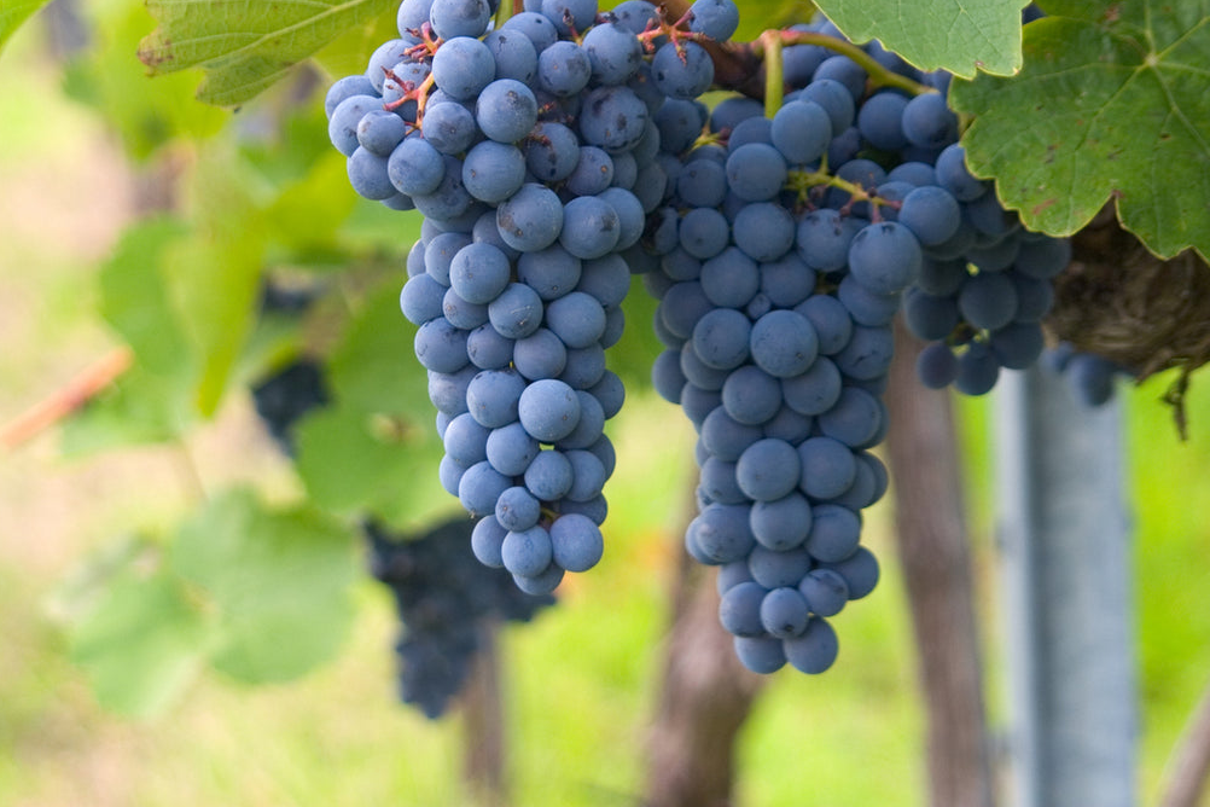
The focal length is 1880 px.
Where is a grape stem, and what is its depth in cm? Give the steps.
Location: (855, 57)
Endpoints: (763, 32), (935, 90)
Apparent size = √((935 − 763)² + (90 − 32)²) = 182 px
Real size ≈ 4.6 cm
Depth = focal length × real size / apparent size = 1880 × 4.6 / 182 = 47.5 cm
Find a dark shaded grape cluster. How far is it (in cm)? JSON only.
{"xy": [522, 231], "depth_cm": 41.0}
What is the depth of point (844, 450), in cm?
46.4
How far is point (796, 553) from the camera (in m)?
0.464
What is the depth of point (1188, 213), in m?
0.454
